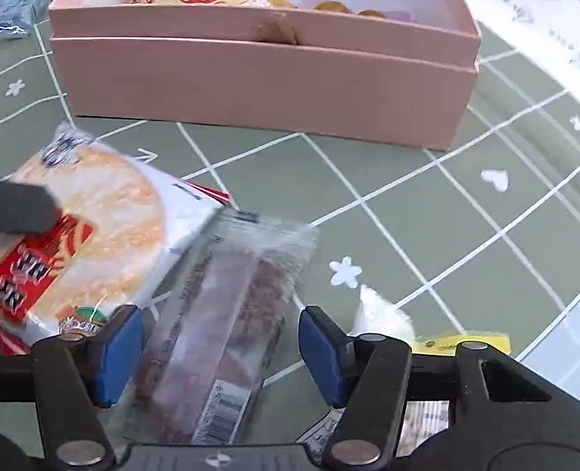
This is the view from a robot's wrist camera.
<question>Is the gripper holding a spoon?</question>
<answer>No, it isn't.</answer>
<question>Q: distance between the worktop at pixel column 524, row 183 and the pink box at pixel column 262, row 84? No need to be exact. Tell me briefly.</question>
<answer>roughly 14 cm</answer>
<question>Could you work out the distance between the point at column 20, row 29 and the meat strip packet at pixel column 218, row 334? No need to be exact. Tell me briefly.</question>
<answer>Around 27 cm, point to point.</answer>
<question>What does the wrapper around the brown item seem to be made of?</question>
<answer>Clear plastic.</answer>
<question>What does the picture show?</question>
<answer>A gripper is over a green patterned tablecloth with a clear packet of something brown, other packets and a pink box on it.</answer>
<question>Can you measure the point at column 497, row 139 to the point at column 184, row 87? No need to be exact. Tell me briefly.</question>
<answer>Approximately 17 cm.</answer>
